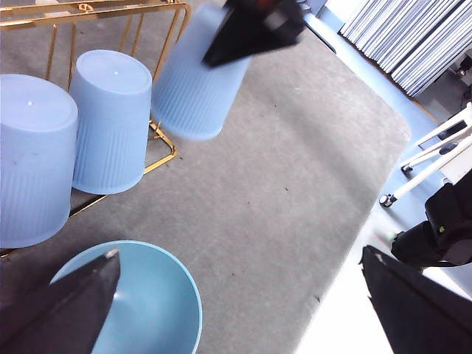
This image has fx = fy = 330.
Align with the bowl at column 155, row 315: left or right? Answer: left
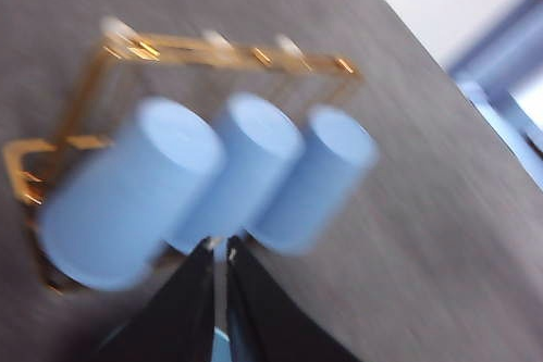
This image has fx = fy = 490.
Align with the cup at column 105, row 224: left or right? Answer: left
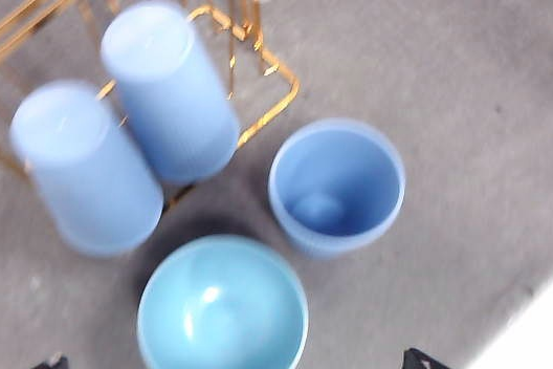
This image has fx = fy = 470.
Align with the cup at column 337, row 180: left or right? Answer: right
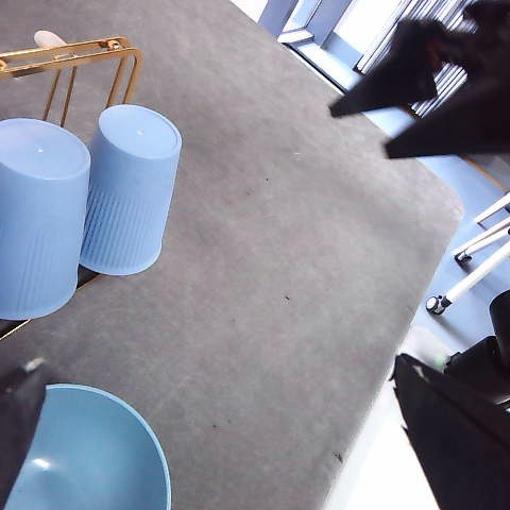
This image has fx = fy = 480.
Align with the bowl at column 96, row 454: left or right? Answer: left
